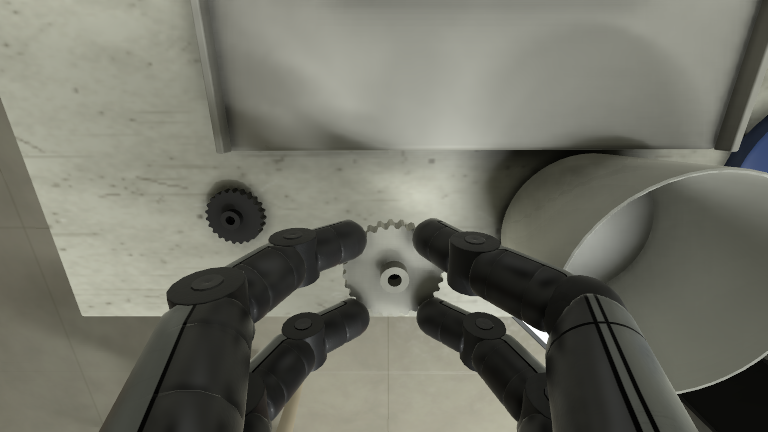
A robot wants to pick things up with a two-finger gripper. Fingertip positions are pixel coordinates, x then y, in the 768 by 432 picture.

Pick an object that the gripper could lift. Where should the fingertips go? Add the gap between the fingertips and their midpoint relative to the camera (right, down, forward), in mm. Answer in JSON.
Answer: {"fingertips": [[205, 178], [267, 249]], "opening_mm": 58, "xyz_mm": [-94, 0, 202]}

